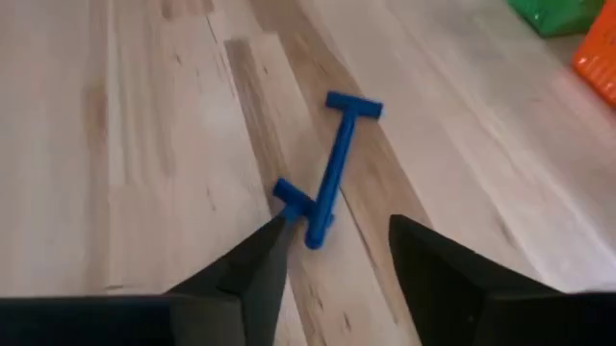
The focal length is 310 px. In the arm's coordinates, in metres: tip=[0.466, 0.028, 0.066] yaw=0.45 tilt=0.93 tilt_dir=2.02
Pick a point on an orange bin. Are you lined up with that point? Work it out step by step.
Orange bin: at (595, 56)
Where the gripper would land if lowered straight down: (334, 274)
Gap right in the picture ≈ 0.203 m
Gap up in the picture ≈ 0.158 m
Picture right, in the arm's axes = (cos(yaw), sin(yaw)) = (cos(0.45), sin(0.45)) = (0.900, 0.435)
Picture up, in the arm's axes = (-sin(yaw), cos(yaw)) = (-0.435, 0.900)
Move = gap right × picture right + gap up × picture up = 0.203 × (0.900, 0.435) + 0.158 × (-0.435, 0.900) = (0.114, 0.231) m
Goal = tip + move = (0.466, 0.028) + (0.114, 0.231) = (0.580, 0.259) m
Distance to move = √(0.114² + 0.231²) = 0.258 m
Lined up (within 0.02 m)? 0.258 ≥ 0.02, so no
